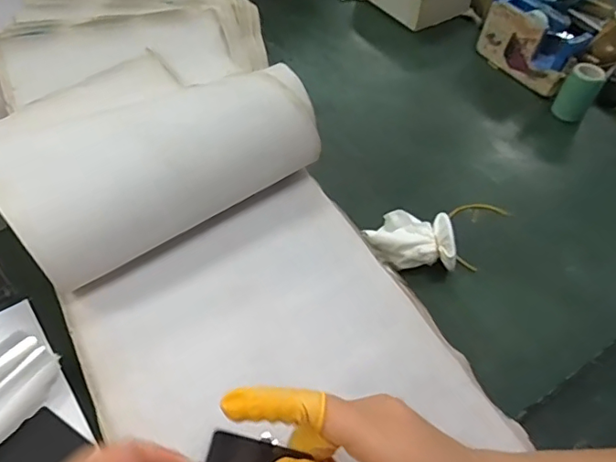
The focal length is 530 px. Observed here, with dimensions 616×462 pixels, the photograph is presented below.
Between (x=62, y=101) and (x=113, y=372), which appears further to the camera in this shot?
(x=62, y=101)

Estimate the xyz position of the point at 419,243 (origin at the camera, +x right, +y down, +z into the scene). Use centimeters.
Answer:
(10.1, 1.1, 49.3)

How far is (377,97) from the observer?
0.69m

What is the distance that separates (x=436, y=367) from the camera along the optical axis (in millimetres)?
411

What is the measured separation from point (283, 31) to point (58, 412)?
1.894ft

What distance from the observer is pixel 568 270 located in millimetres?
526

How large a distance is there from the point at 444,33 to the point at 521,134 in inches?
8.58

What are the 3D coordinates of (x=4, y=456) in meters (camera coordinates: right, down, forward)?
(-0.212, 0.157, 0.370)

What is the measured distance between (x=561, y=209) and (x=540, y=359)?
0.18 metres

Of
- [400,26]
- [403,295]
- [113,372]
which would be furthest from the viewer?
[400,26]

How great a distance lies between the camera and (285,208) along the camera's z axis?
0.49 m

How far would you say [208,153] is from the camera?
0.44 meters

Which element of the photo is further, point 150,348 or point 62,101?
point 62,101

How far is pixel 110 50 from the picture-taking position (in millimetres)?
598

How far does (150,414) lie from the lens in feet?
1.20

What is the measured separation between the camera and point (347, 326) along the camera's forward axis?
1.371 ft

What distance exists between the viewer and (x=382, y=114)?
66.6cm

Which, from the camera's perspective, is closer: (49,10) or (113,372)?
(113,372)

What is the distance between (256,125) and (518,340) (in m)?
0.30

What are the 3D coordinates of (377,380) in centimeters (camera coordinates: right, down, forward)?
(5.1, 10.9, 40.1)

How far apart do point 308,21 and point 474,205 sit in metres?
0.39

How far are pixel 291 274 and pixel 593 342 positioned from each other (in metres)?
0.28

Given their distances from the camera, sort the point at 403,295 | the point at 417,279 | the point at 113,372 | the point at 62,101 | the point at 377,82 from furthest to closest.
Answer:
the point at 377,82 → the point at 62,101 → the point at 417,279 → the point at 403,295 → the point at 113,372
